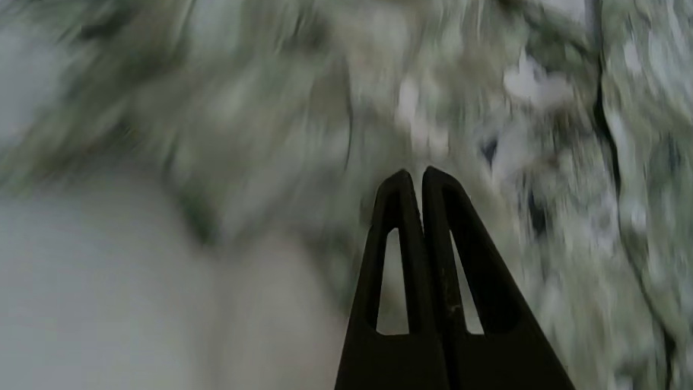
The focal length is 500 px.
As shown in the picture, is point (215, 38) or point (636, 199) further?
point (636, 199)

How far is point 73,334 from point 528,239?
224mm

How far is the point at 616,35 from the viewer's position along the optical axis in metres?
0.329

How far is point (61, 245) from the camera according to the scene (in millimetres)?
197

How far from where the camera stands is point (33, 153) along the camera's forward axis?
0.633 ft

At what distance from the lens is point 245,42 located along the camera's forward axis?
217 millimetres

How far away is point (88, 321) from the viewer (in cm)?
19.6

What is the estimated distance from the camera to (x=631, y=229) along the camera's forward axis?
0.304m

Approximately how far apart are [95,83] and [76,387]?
0.387 ft

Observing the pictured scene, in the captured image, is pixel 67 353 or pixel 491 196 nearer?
pixel 67 353

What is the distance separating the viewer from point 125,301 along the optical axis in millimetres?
202

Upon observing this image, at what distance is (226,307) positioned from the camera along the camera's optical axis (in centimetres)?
21.8

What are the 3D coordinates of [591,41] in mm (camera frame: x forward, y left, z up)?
(320, -164, 103)

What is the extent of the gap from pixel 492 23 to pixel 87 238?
243 millimetres

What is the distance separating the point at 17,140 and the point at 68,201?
0.029m

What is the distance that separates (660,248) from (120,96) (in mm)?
327

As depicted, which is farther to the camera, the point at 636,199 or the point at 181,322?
the point at 636,199

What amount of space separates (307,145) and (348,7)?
0.079 meters

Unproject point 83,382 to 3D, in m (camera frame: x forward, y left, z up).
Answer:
(0.191, 0.101, -0.072)

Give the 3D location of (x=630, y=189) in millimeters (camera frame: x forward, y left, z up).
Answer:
(309, -186, 3)

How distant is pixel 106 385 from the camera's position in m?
0.193
